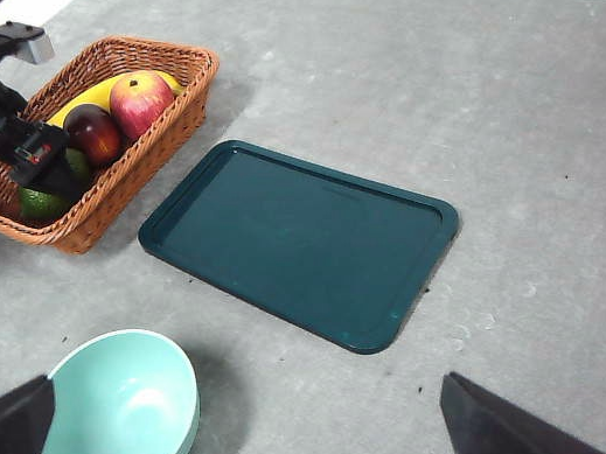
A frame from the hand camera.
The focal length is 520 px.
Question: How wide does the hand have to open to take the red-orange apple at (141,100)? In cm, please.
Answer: 6.7

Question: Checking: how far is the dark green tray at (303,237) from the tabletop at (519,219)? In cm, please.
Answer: 18.0

